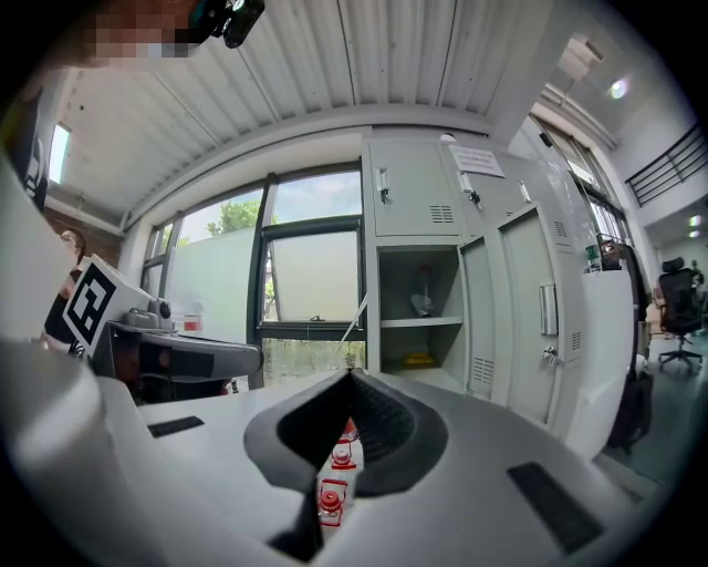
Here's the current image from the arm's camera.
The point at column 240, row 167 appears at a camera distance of fifty inches.
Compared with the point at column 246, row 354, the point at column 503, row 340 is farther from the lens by six inches.
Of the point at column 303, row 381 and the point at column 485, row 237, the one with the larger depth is the point at column 485, row 237.
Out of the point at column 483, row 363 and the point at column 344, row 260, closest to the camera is the point at column 483, row 363.
